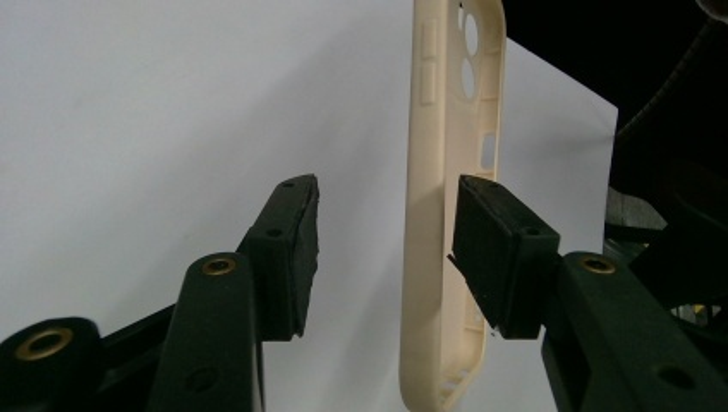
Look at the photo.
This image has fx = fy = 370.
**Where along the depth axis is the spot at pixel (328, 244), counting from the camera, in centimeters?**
The camera is separated from the spot at pixel (328, 244) by 22.7 cm.

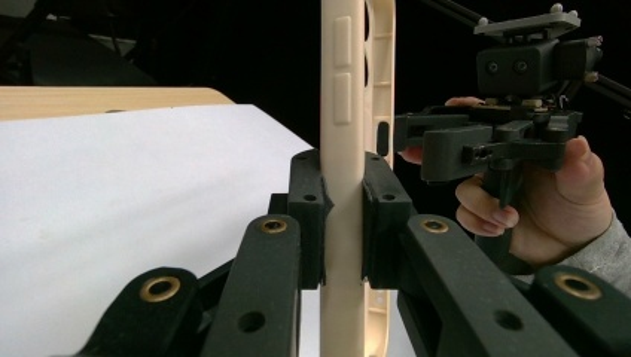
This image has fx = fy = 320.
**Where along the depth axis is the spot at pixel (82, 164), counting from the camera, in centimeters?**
The camera is separated from the spot at pixel (82, 164) by 29.8 cm.

